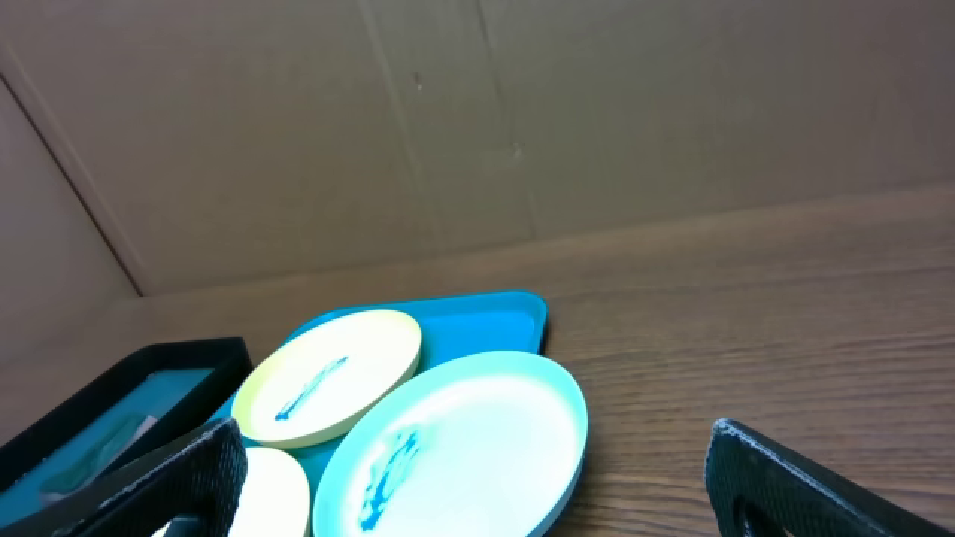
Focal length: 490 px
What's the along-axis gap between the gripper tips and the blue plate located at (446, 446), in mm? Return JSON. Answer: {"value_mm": 186}
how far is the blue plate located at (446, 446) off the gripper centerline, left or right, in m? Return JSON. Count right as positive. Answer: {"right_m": -0.020}
